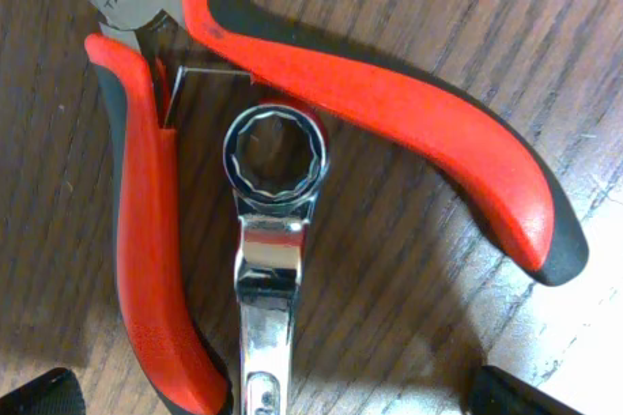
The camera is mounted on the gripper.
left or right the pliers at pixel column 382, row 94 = right
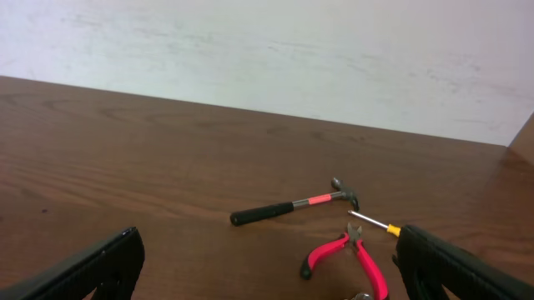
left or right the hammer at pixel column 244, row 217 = left
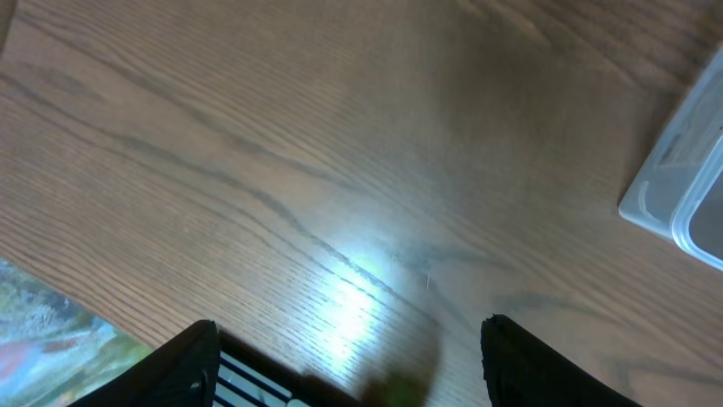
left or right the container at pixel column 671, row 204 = right
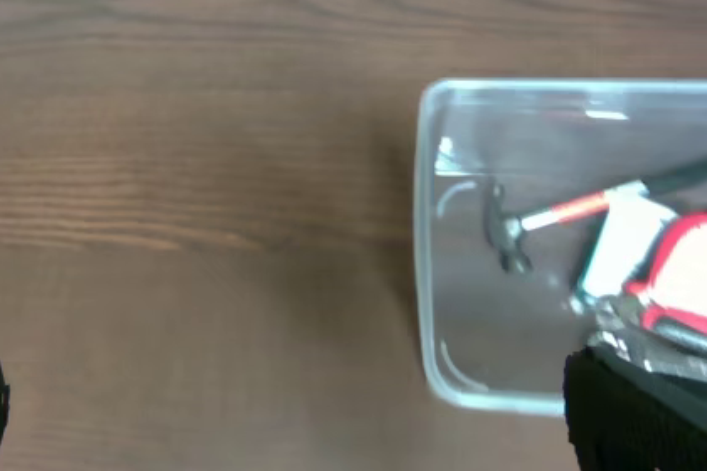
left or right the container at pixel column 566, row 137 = right
